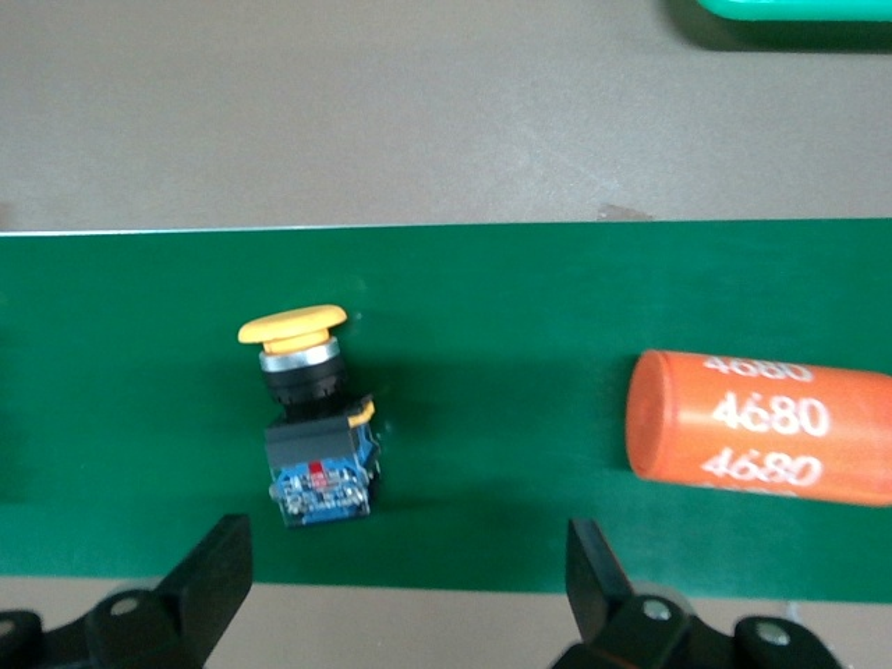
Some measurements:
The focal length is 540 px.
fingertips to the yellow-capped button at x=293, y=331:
81 mm.
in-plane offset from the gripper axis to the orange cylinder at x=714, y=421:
93 mm to the right, 33 mm up.
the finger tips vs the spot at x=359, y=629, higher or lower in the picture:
Higher.
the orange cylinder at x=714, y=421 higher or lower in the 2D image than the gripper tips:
Higher.
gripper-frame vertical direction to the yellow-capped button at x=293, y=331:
Up.
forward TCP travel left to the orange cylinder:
5 mm.
